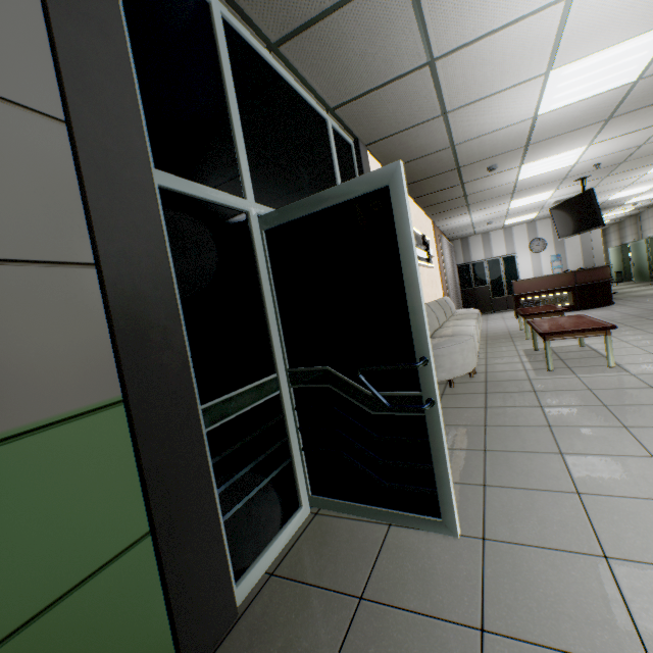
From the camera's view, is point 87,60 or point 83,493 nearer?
point 83,493

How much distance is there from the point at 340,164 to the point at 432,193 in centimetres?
383

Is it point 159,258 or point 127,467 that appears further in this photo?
point 159,258

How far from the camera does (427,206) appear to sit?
7723 mm

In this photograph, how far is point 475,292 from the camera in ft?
43.6

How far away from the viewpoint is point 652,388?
323 cm

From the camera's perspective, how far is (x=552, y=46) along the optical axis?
2.95 m

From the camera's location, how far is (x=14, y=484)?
0.91 metres

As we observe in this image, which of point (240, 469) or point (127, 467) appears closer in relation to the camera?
point (127, 467)

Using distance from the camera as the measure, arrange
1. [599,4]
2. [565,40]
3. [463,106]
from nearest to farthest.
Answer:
[599,4] → [565,40] → [463,106]

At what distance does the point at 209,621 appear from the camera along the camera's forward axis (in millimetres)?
1363

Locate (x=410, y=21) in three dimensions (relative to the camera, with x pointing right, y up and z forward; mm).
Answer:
(620, 2243, 2404)

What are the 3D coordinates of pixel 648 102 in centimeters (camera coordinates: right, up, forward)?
(427, 297, 433)

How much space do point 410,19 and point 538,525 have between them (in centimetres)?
340

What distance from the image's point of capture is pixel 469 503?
199 centimetres

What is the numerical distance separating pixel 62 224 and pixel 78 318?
0.32 metres

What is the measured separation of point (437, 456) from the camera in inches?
67.7

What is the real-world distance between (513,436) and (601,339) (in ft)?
14.3

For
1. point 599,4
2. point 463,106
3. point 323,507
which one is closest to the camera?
point 323,507

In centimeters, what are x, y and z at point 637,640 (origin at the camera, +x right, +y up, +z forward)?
(108, -109, 113)

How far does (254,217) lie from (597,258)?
14.4m

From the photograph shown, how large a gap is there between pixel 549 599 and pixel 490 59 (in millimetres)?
3934

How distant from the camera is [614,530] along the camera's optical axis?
1.61 meters
